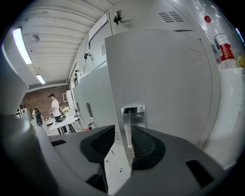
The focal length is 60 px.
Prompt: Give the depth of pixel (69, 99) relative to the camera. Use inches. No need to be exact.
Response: I'd estimate 116 inches.

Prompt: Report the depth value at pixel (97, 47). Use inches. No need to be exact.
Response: I'd estimate 10 inches.

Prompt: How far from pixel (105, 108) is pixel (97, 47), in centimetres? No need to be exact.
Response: The distance is about 35 centimetres.

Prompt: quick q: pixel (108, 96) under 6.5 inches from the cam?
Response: No.

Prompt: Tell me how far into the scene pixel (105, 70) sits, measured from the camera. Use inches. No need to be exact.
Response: 9 inches, roughly.

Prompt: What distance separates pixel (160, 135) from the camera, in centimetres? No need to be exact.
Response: 6 centimetres.

